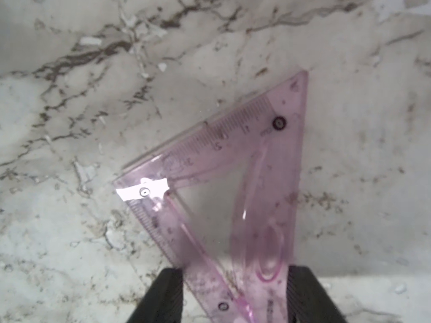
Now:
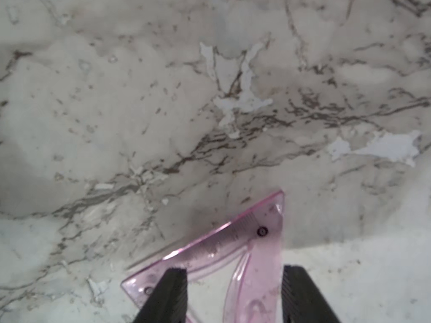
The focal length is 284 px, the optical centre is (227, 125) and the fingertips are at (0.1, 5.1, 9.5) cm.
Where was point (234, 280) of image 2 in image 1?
[244, 182]
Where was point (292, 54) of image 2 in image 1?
out of view
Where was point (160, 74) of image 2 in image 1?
out of view
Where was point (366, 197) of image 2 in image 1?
[420, 79]
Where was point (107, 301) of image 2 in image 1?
[96, 191]
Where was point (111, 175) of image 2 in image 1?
[99, 26]
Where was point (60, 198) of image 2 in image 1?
[41, 54]
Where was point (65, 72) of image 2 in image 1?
out of view
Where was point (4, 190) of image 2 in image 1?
out of view
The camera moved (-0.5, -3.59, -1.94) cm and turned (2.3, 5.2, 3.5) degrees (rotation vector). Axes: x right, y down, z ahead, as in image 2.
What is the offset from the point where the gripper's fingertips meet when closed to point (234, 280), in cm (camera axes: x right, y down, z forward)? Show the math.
Match in image 1: (244, 182)
Lens distortion: small
Corrected for the turn = (244, 182) rotated by (-2.3, -5.2, -3.5) degrees = (222, 193)
Shift in y = 193 − 280 = -87 px
Pixels from centre = 193 − 125 = 68 px
Depth = (focal length × move down − pixels from centre × move ahead) / shift = (284 × (-3.59) − 68 × (-1.94)) / (-87) = (-1019.56 − (-131.92)) / (-87) = -887.64 / (-87) = 10.2 cm
Right of the camera ≈ 0.3 cm
Down from the camera ≈ 5.2 cm
Offset = (right, down, depth) − fingertips = (0.3, 5.2, 10.2) − (0.1, 5.1, 9.5) = (0.2, 0.1, 0.7) cm
Would closing now pinch that exact spot? maybe
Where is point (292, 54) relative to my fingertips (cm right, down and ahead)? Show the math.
Match in image 1: out of view, so can't triangulate
Estimated depth ≈ 8.8 cm
Right of the camera = (x − centre x) × depth / focal length = (292 − 227) × 8.8 / 284 = 2.0 cm
Down from the camera = (y − centre y) × depth / focal length = (54 − 125) × 8.8 / 284 = -2.2 cm
Offset = (right, down, depth) − fingertips = (2.0, -2.2, 8.8) − (0.1, 5.1, 9.5) = (1.9, -7.3, -0.7) cm
Would closing now pinch that exact spot? no
